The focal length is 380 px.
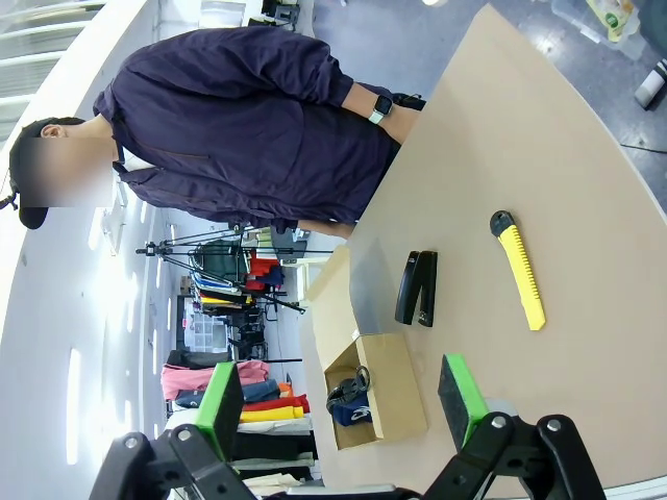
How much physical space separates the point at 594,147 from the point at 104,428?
4.75m

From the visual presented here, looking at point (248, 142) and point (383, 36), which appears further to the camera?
point (383, 36)

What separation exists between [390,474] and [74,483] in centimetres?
327.3

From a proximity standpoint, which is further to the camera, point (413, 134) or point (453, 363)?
point (413, 134)

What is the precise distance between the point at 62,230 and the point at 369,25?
10.258ft

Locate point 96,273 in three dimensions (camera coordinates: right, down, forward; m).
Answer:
(-2.651, 0.201, 3.639)

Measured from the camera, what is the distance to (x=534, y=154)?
37.7 centimetres

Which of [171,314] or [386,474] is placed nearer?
[386,474]

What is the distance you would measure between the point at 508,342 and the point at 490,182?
20.1 centimetres

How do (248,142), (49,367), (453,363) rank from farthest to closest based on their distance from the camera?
(49,367) → (248,142) → (453,363)

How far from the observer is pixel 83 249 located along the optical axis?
326.9 cm

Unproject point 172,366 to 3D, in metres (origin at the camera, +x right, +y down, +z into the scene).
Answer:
(-1.027, 0.702, 2.182)

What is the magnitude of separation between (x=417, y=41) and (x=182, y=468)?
95.55 inches

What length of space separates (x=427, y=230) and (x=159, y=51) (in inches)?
23.18

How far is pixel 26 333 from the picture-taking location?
2021 mm

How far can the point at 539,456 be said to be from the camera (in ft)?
0.30

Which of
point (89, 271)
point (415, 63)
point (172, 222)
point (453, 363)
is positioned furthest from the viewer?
point (172, 222)

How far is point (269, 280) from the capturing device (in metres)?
4.80

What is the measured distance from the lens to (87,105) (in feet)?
8.61

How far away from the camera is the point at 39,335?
2.23m

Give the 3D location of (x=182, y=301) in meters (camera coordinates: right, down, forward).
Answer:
(-2.366, 0.721, 5.560)

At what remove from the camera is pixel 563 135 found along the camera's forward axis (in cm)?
33.6

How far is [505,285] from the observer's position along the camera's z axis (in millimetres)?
426
